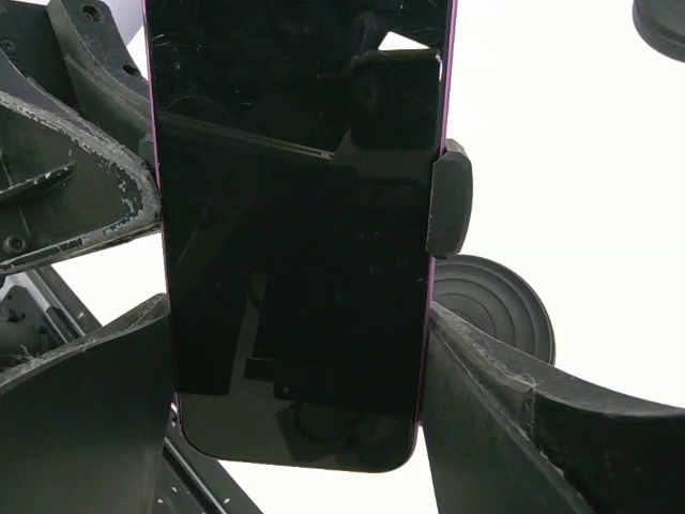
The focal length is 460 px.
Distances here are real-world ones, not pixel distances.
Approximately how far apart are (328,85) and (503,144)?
0.269 meters

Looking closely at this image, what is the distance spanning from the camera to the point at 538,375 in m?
0.090

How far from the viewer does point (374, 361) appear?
0.388ft

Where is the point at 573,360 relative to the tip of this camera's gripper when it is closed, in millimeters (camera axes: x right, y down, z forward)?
(146, 41, 125)

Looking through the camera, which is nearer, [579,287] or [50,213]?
[50,213]

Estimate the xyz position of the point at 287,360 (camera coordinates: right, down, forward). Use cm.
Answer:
(-1.4, 2.7, 11.8)

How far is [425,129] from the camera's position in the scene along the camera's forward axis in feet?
0.333

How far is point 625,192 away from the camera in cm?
29.6

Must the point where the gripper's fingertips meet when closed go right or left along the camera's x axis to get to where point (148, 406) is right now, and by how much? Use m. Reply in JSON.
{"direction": "left", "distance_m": 0.032}

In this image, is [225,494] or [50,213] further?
[225,494]

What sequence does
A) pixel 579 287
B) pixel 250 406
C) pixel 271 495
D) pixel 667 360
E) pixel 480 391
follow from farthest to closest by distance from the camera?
pixel 271 495
pixel 579 287
pixel 667 360
pixel 250 406
pixel 480 391

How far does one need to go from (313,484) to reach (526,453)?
26.0 cm

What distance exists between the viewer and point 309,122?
0.101 meters

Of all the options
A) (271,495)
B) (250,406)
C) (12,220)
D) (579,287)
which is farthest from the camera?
(271,495)

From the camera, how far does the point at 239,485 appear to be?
1.049ft

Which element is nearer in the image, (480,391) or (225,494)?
(480,391)

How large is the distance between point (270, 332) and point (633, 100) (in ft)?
1.021

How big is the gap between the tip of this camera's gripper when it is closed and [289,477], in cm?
20.8

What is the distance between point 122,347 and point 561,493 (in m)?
0.085

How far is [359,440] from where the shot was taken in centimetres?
12.6

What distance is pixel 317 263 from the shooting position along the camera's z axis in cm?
11.0

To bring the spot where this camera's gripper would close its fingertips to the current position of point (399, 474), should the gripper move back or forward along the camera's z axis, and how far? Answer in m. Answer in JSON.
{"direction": "forward", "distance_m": 0.136}

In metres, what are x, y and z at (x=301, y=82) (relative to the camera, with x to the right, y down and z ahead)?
(-0.009, -0.037, 0.098)

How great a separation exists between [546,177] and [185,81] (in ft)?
0.907

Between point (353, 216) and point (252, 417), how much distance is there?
6.2 cm

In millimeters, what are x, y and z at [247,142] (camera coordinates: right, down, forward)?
(-21, -26, 102)

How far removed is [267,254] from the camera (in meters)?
0.110
